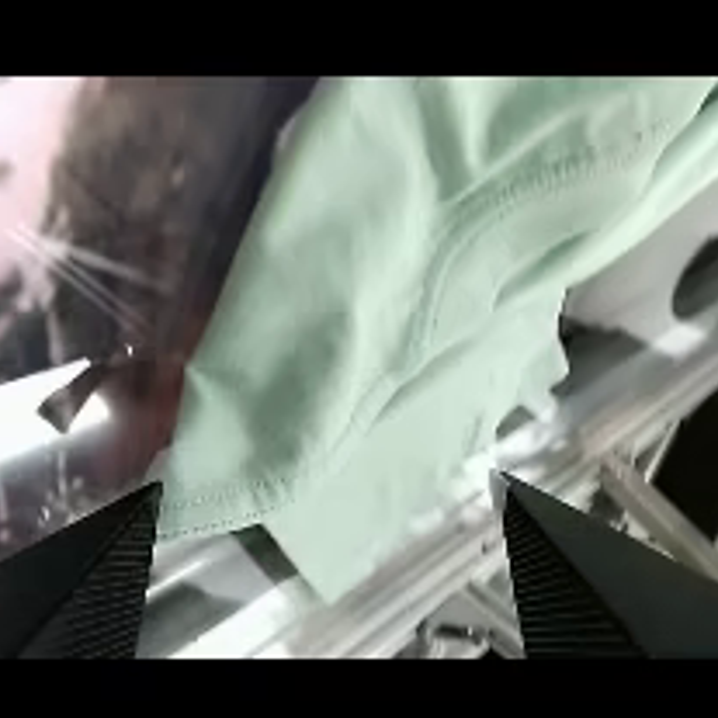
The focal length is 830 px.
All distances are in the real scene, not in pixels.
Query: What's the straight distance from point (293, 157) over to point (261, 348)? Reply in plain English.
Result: A straight line from point (293, 157) to point (261, 348) would be 0.051 m long.
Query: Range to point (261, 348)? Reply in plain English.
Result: The image puts point (261, 348) at a depth of 0.224 m.
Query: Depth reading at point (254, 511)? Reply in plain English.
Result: The image puts point (254, 511) at a depth of 0.226 m.
